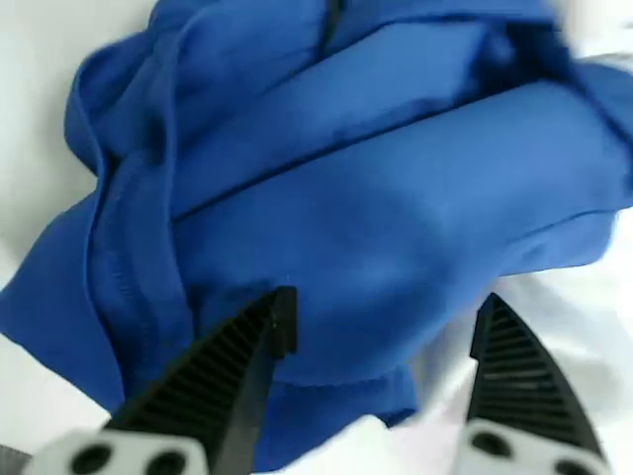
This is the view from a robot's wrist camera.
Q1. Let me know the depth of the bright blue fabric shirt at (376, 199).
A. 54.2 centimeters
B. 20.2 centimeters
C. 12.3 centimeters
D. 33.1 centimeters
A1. C

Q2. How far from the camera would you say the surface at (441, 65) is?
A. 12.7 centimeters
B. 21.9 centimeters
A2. A

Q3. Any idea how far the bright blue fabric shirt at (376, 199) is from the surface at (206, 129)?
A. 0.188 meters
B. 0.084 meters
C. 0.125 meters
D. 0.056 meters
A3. D

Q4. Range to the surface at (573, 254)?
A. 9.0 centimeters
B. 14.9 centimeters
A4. B

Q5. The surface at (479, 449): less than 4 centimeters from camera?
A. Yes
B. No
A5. B

